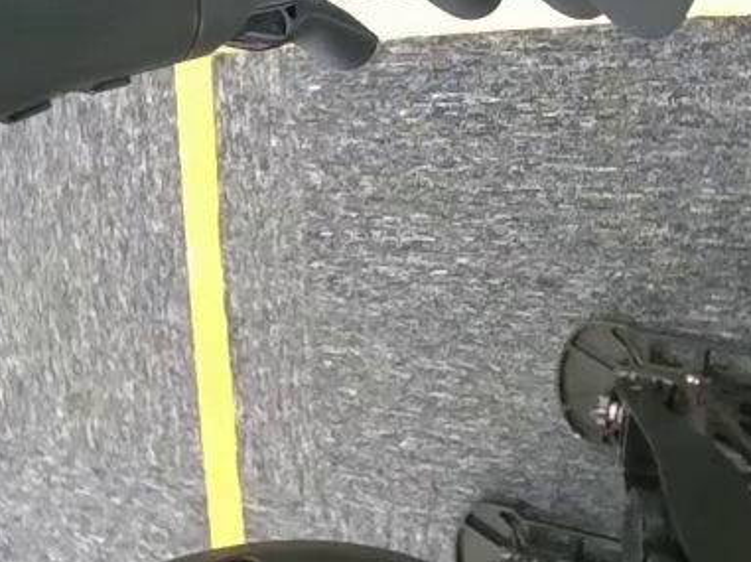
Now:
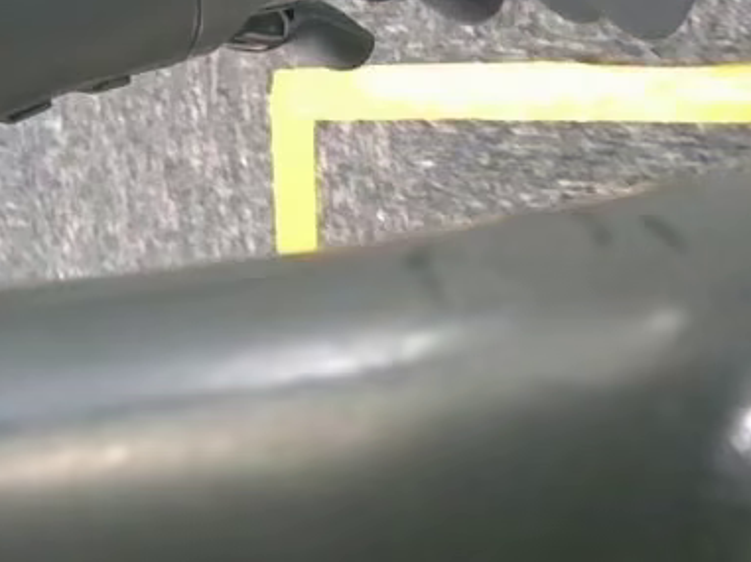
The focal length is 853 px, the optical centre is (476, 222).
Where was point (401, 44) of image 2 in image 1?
hidden
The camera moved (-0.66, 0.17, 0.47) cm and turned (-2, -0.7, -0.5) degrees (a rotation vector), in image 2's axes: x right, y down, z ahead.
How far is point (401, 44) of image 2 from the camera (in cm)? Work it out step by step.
In image 1: hidden, so can't triangulate
Depth by eye ≈ 41.4 cm
